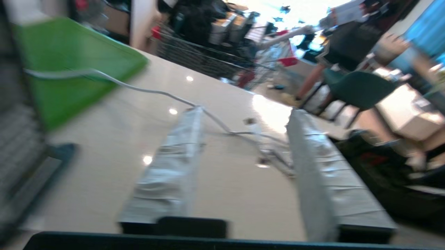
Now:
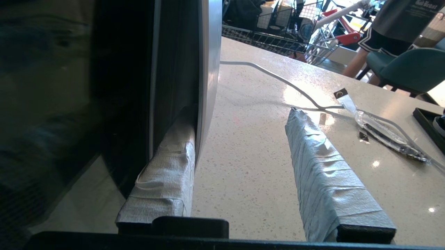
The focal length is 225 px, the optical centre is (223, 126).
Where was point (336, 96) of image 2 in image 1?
[247, 123]
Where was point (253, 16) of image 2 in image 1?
[204, 33]
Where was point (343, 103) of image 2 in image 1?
[252, 130]
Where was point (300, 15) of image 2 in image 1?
[247, 37]
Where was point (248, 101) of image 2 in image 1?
[164, 127]
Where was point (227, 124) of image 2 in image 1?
[136, 150]
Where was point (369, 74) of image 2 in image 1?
[323, 88]
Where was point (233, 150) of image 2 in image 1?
[133, 175]
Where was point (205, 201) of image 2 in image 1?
[90, 223]
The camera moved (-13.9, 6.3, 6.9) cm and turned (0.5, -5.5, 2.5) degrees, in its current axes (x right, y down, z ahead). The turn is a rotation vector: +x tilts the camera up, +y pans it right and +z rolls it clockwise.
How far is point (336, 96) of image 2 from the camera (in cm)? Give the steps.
Same point in image 1: (247, 123)
Lens distortion: small
Corrected for the turn = (247, 123) rotated by (-0.5, 5.5, -2.5) degrees = (269, 123)
Disparity in x = 269 - 336 = -67 px
Pixels from centre = 269 - 223 = 46 px
Depth = (focal length * move right - pixels from centre * move ahead) / disparity = (225 * (-13.9) - 46 * 6.9) / (-67) = (-3127.5 - 317.4) / (-67) = -3444.9 / (-67) = 51.4 cm
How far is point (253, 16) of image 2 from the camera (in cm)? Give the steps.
Same point in image 1: (204, 33)
Lens distortion: small
Corrected for the turn = (204, 33) rotated by (-0.5, 5.5, -2.5) degrees = (222, 36)
Disparity in x = 222 - 253 = -31 px
Pixels from centre = 222 - 223 = -1 px
Depth = (focal length * move right - pixels from centre * move ahead) / disparity = (225 * (-13.9) - (-1) * 6.9) / (-31) = (-3127.5 - (-6.9)) / (-31) = -3120.6 / (-31) = 100.7 cm
